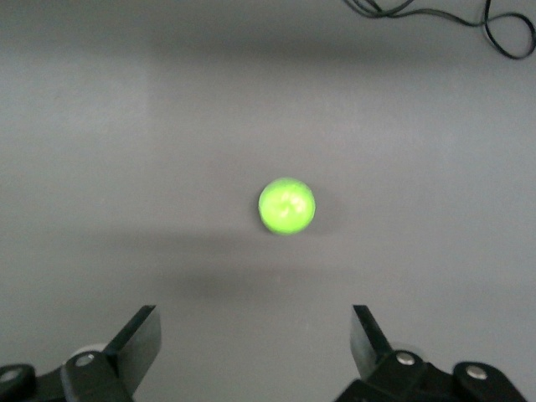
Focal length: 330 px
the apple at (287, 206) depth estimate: 399 mm.
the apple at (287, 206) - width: 72 mm.
